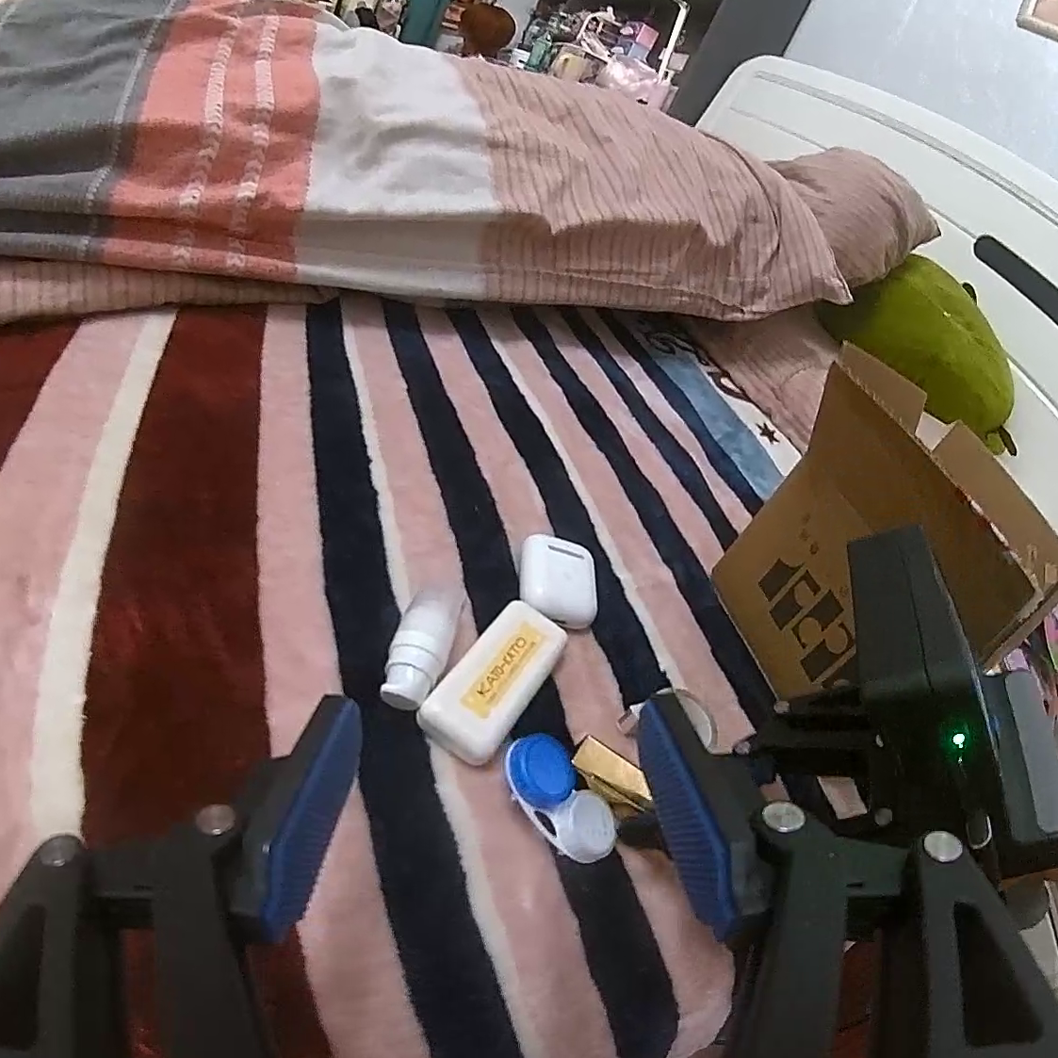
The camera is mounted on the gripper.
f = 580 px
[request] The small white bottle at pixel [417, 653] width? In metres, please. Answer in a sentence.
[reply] The small white bottle at pixel [417, 653] is approximately 0.025 metres in width.
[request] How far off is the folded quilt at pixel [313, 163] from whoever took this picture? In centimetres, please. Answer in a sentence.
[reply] The folded quilt at pixel [313, 163] lies at roughly 37.0 centimetres from the camera.
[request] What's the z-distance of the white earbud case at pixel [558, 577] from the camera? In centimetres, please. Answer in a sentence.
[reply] The depth of the white earbud case at pixel [558, 577] is 30.0 centimetres.
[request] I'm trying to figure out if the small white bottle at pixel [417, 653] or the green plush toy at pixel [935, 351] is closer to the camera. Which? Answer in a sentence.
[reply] Of the small white bottle at pixel [417, 653] and the green plush toy at pixel [935, 351], the one in front from the camera's view is the small white bottle.
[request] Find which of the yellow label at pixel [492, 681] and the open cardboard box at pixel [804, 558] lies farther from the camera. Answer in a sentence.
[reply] Looking at the yellow label at pixel [492, 681] and the open cardboard box at pixel [804, 558], the one further back is the open cardboard box.
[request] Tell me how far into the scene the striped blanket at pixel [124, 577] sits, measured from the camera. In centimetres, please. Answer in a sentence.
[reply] In this image, the depth of the striped blanket at pixel [124, 577] is roughly 21.7 centimetres.
